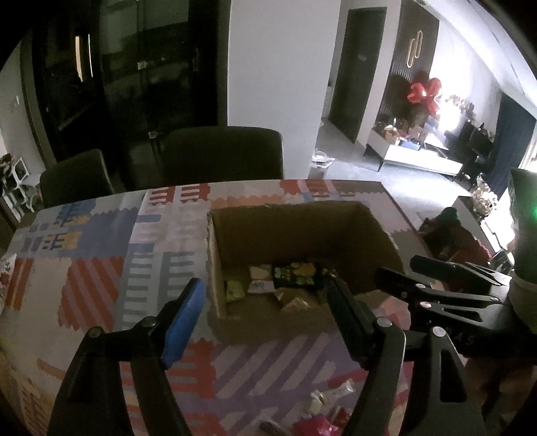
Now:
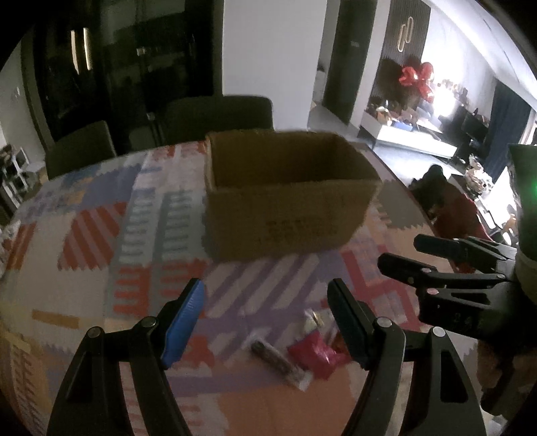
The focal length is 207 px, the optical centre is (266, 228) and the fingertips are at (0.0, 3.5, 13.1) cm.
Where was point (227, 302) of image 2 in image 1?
[236, 385]
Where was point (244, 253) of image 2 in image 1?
[253, 336]
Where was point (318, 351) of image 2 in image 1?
[322, 432]
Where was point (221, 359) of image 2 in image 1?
[232, 433]
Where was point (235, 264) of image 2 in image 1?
[243, 347]
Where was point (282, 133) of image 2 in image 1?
[300, 204]
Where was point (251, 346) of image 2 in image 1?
[260, 425]
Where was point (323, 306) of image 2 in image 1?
[330, 386]
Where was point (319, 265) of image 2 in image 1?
[330, 344]
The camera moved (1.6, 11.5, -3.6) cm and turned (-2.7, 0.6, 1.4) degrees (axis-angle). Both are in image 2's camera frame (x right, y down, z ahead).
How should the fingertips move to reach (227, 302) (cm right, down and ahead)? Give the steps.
Same point in image 1: (236, 385)
Lens distortion: too large to triangulate
Depth by eye ≈ 28.8 cm
Right of the camera ≈ -5.7 cm
Down from the camera ≈ 11.0 cm
Offset = (right, down, depth) − fingertips = (-5.7, 11.0, 28.8) − (0.0, 3.5, 13.1) = (-5.7, 7.5, 15.7) cm
Would closing now pinch that exact spot? no
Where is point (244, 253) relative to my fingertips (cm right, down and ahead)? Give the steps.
Same point in image 1: (253, 336)
Lens distortion: too large to triangulate
Depth by eye ≈ 31.1 cm
Right of the camera = (x − centre x) × depth ÷ focal length = (244 − 266) × 31.1 ÷ 207 = -3.3 cm
Down from the camera = (y − centre y) × depth ÷ focal length = (253 − 228) × 31.1 ÷ 207 = 3.8 cm
Offset = (right, down, depth) − fingertips = (-3.3, 3.8, 31.1) − (0.0, 3.5, 13.1) = (-3.3, 0.3, 18.0) cm
Would closing now pinch that exact spot? no
